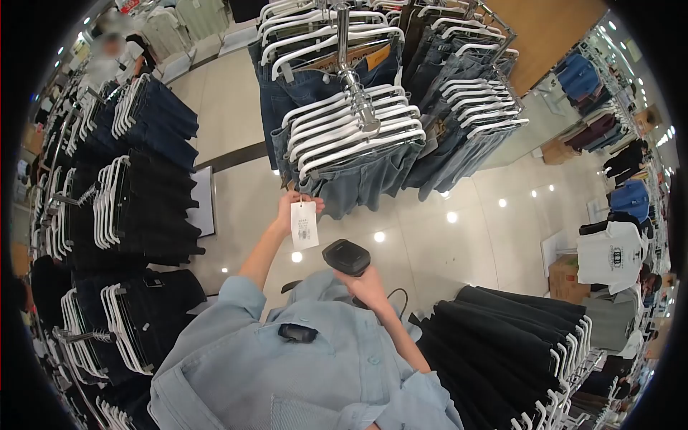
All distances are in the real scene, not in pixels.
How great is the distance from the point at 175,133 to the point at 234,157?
87.8 centimetres

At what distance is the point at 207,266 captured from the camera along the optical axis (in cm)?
143.8

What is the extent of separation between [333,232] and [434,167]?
35.35 inches

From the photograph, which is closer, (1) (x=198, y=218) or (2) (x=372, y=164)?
(2) (x=372, y=164)

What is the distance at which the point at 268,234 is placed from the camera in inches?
19.59

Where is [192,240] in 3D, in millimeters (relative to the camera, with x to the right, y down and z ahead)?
(-924, 100, 1066)

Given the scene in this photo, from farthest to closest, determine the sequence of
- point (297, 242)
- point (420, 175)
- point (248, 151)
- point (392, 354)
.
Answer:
point (248, 151), point (420, 175), point (297, 242), point (392, 354)

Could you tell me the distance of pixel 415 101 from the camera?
71.1cm

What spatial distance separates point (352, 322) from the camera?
0.37 m

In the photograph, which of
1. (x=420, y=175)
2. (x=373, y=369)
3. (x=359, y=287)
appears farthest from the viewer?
(x=420, y=175)

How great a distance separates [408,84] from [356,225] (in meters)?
1.09

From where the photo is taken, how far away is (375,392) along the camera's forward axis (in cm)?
19.9

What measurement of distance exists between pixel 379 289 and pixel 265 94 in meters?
0.59

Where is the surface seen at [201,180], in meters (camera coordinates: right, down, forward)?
(-1.236, -0.365, 1.522)

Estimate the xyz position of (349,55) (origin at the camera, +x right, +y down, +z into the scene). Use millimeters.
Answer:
(0, -447, 464)

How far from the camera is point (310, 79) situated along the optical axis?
18.76 inches

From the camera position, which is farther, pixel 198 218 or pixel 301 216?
pixel 198 218

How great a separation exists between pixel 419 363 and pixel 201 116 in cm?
238.8

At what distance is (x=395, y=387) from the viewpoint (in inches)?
8.76

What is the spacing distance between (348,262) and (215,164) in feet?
5.88

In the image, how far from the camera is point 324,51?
1.585 feet

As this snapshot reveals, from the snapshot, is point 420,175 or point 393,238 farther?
point 393,238

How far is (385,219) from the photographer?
1.68m
